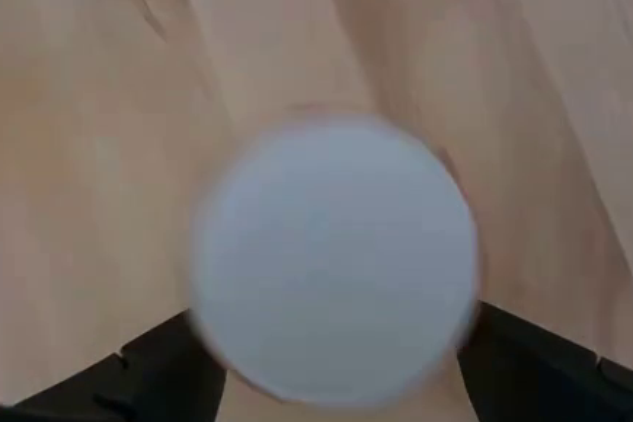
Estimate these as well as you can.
How far are the gripper fingertips from the white cap? Say it as you would aloud.
Answer: four centimetres
